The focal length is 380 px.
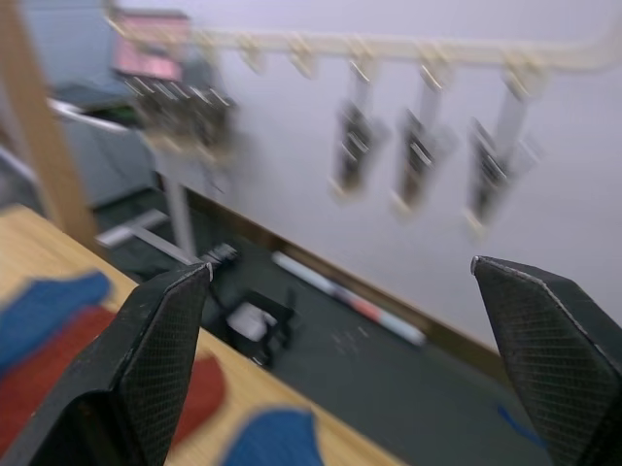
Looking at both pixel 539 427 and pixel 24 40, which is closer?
pixel 539 427

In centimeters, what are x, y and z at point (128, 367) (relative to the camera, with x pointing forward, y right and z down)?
(6.1, -3.0, 2.2)

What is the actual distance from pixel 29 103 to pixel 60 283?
228 mm

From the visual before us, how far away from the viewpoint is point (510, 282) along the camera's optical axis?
88 millimetres

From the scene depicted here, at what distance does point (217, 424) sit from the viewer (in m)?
0.289

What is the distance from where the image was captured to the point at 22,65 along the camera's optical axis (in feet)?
1.417

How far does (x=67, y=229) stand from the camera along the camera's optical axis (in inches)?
20.66

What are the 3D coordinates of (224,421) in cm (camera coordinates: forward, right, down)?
(29.1, -6.6, 14.8)

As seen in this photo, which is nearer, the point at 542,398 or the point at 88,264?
the point at 542,398

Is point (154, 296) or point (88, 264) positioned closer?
point (154, 296)

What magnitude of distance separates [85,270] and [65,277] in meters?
0.020

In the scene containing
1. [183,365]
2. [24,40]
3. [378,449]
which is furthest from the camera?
[24,40]

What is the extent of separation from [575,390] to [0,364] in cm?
40.4

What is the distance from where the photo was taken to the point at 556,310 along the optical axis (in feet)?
0.234

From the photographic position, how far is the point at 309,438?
0.273 metres

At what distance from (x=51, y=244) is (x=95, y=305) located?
13.7cm

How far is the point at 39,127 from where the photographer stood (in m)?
0.465

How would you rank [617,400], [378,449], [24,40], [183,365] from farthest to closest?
[24,40]
[378,449]
[183,365]
[617,400]

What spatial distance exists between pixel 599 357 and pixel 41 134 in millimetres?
578

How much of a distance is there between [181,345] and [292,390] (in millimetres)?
248

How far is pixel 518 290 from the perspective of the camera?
8.4 cm

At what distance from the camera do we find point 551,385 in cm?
7.2

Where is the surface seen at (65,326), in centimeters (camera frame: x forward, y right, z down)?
(35.7, -23.3, 9.2)
